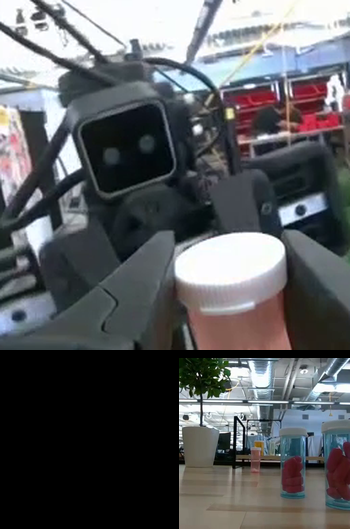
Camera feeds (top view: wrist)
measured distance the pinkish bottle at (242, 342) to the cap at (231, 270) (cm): 1.5
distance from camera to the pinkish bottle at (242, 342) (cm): 9.1
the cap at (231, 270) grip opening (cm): 2.3
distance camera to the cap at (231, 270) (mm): 90
